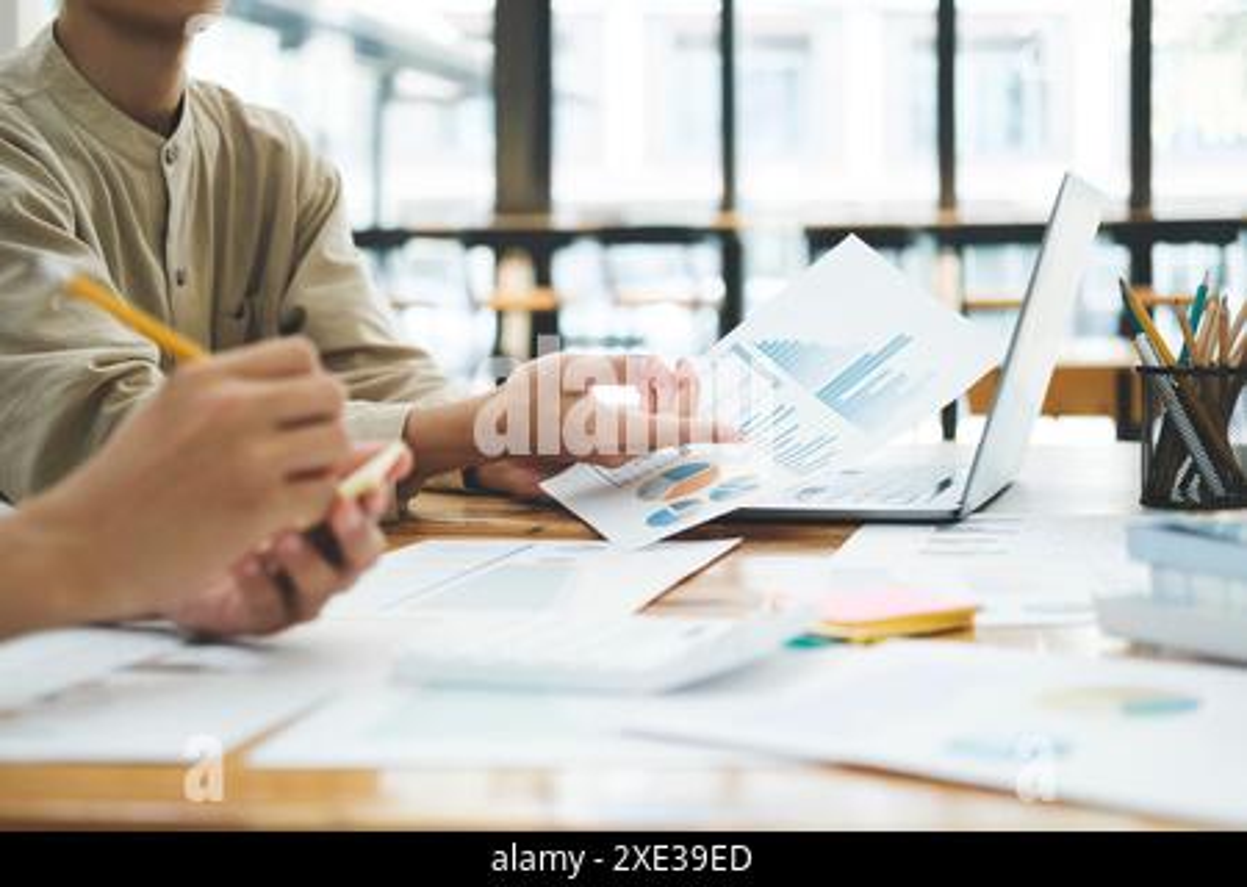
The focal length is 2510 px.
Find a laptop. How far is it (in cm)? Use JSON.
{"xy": [1007, 419], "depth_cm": 149.4}
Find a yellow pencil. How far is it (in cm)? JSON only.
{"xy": [198, 353], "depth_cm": 107.8}
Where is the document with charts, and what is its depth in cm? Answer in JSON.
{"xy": [796, 400], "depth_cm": 153.0}
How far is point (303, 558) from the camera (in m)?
1.132
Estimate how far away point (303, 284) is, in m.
1.747
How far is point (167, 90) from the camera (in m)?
1.674
